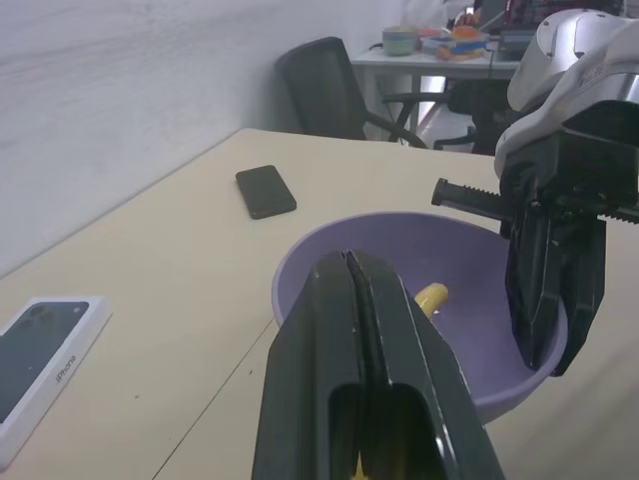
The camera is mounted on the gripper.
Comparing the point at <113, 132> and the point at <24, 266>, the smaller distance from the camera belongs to the point at <24, 266>.
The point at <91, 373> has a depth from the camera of 36.4 cm.
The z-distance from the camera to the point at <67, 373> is 35.3 cm.
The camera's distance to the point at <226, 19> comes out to 78.9 cm.
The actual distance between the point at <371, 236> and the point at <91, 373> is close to 29.6 cm.
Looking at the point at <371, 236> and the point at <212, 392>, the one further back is the point at <212, 392>.
